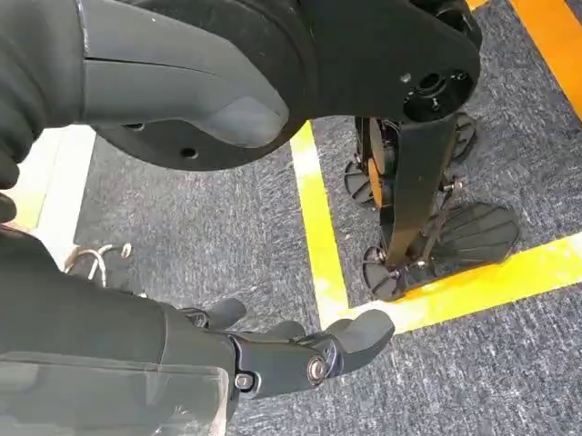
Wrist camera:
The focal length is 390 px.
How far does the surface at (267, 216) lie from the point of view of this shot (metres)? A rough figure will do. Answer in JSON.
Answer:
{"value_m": 0.93}
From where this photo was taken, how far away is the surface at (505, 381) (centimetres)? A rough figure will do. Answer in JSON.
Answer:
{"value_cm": 54}
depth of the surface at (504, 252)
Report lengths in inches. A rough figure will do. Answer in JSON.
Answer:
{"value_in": 23}
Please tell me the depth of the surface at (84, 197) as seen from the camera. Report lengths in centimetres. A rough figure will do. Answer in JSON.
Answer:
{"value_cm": 156}
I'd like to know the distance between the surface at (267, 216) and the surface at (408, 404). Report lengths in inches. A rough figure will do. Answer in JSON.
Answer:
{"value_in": 20}
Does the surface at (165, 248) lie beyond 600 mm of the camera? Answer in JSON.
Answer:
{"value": true}
